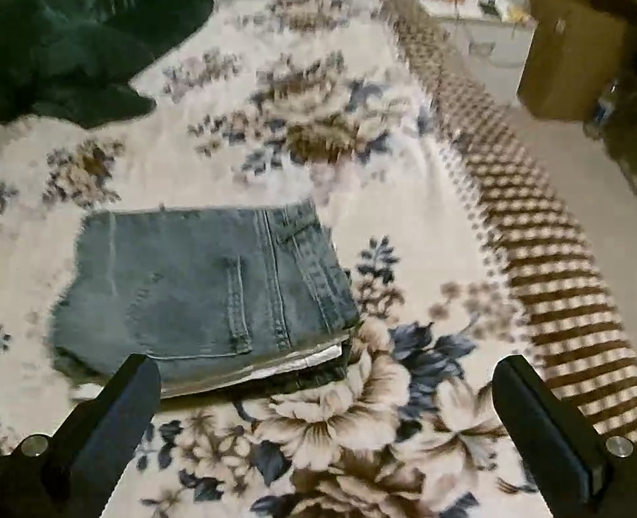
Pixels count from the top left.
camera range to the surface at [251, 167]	26 inches
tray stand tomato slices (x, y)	can't see any tray stand tomato slices
